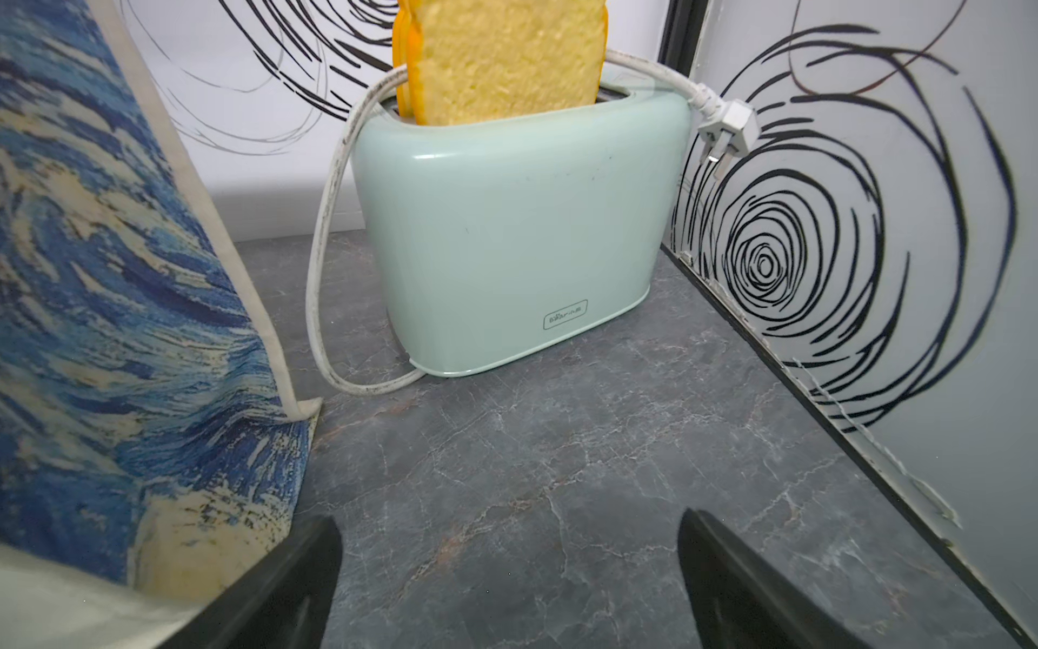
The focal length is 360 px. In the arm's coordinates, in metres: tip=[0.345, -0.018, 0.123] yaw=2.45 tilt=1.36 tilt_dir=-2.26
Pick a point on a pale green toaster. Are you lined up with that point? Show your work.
Pale green toaster: pixel (517, 212)
Where the gripper would land if lowered straight down: (515, 648)
Error right in the picture ≈ 0.004 m
Error up in the picture ≈ 0.151 m
Picture right, in the arm's axes = (cos(yaw), sin(yaw)) = (cos(2.45), sin(2.45)) = (-0.770, 0.638)
Picture up, in the arm's axes = (-sin(yaw), cos(yaw)) = (-0.638, -0.770)
Move = error right * picture right + error up * picture up = 0.004 * (-0.770, 0.638) + 0.151 * (-0.638, -0.770) = (-0.099, -0.114) m
Goal = tip + move = (0.345, -0.018) + (-0.099, -0.114) = (0.246, -0.132) m
Length of the move = sqrt((-0.099)^2 + (-0.114)^2) = 0.151 m
Lined up (within 0.02 m)? 0.151 >= 0.02, so no
